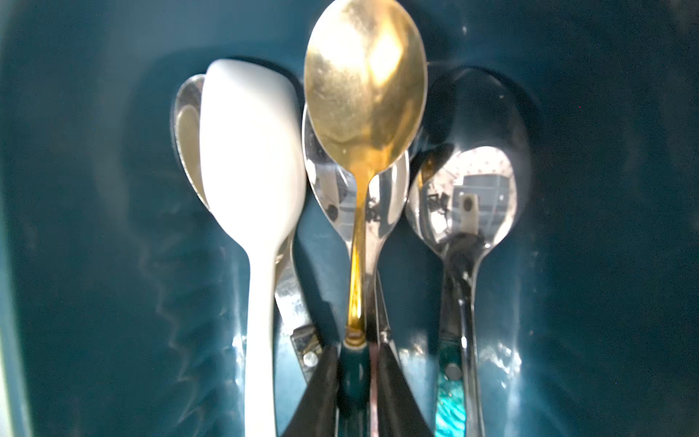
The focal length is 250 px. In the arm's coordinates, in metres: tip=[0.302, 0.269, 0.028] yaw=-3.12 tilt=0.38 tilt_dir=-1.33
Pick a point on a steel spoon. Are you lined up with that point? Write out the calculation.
Steel spoon: pixel (391, 197)
Spot straight below the gripper: (350, 357)
Gap right in the picture ≈ 0.014 m
Gap up in the picture ≈ 0.058 m
Picture right, in the arm's axes = (cos(yaw), sin(yaw)) = (cos(-3.12), sin(-3.12)) = (-1.000, -0.022)
Picture up, in the arm's axes = (-sin(yaw), cos(yaw)) = (0.022, -1.000)
Move = gap right × picture right + gap up × picture up = 0.014 × (-1.000, -0.022) + 0.058 × (0.022, -1.000) = (-0.013, -0.058) m
Target = tip + move = (0.302, 0.269) + (-0.013, -0.058) = (0.289, 0.211) m
Distance to move = √((-0.013)² + (-0.058)²) = 0.059 m
Lined up (within 0.02 m)? 0.059 ≥ 0.02, so no
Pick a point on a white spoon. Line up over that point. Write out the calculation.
White spoon: pixel (251, 151)
Spot straight below the gripper: (350, 357)
Gap right in the picture ≈ -0.035 m
Gap up in the picture ≈ 0.073 m
Picture right, in the arm's axes = (cos(yaw), sin(yaw)) = (cos(-3.12), sin(-3.12)) = (-1.000, -0.022)
Picture up, in the arm's axes = (-sin(yaw), cos(yaw)) = (0.022, -1.000)
Move = gap right × picture right + gap up × picture up = -0.035 × (-1.000, -0.022) + 0.073 × (0.022, -1.000) = (0.037, -0.072) m
Target = tip + move = (0.302, 0.269) + (0.037, -0.072) = (0.339, 0.197) m
Distance to move = √(0.037² + (-0.072)²) = 0.081 m
Lined up already (within 0.02 m)? 0.081 ≥ 0.02, so no
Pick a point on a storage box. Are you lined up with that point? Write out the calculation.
Storage box: pixel (95, 227)
Spot straight below the gripper: (350, 357)
Gap right in the picture ≈ -0.073 m
Gap up in the picture ≈ 0.050 m
Picture right, in the arm's axes = (cos(yaw), sin(yaw)) = (cos(-3.12), sin(-3.12)) = (-1.000, -0.022)
Picture up, in the arm's axes = (-sin(yaw), cos(yaw)) = (0.022, -1.000)
Move = gap right × picture right + gap up × picture up = -0.073 × (-1.000, -0.022) + 0.050 × (0.022, -1.000) = (0.074, -0.048) m
Target = tip + move = (0.302, 0.269) + (0.074, -0.048) = (0.376, 0.221) m
Distance to move = √(0.074² + (-0.048)²) = 0.088 m
Lined up (within 0.02 m)? 0.088 ≥ 0.02, so no
